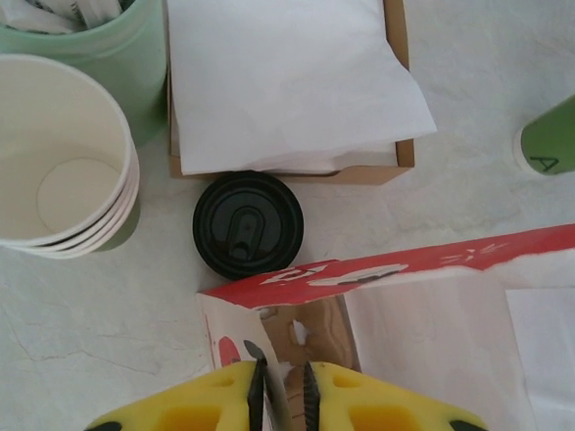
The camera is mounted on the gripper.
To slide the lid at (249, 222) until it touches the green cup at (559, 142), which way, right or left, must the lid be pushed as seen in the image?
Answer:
right
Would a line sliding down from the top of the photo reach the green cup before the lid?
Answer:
yes
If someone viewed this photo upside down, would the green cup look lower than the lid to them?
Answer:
yes
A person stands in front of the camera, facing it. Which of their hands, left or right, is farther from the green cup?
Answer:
right
